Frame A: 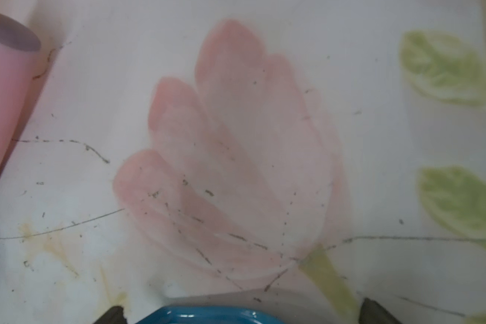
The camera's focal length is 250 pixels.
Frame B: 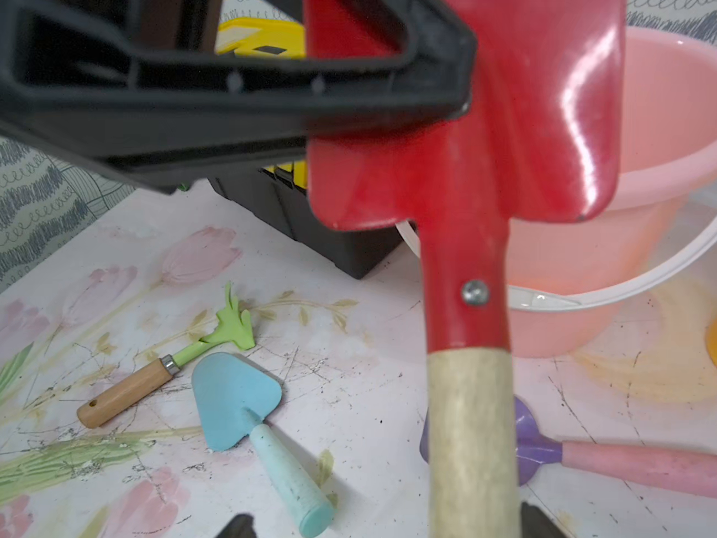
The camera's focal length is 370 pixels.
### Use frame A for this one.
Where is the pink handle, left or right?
Left

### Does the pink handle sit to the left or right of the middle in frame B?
Right

